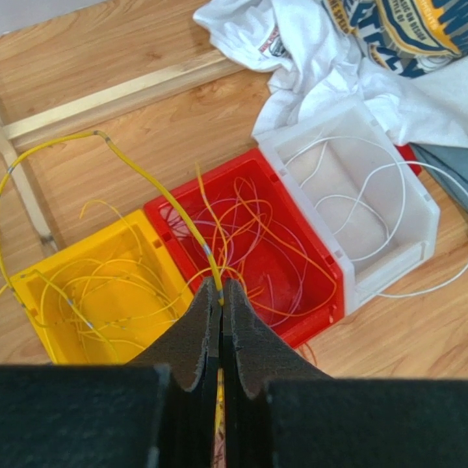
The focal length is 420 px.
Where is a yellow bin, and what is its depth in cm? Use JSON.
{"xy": [95, 293], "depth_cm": 41.1}
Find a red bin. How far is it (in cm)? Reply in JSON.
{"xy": [320, 293], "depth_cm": 40.5}
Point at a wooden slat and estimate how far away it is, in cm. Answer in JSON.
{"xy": [114, 93], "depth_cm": 42.1}
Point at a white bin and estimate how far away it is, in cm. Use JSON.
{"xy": [390, 218], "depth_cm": 45.3}
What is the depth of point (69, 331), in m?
0.37
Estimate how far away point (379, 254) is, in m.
0.46
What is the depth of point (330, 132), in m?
0.46
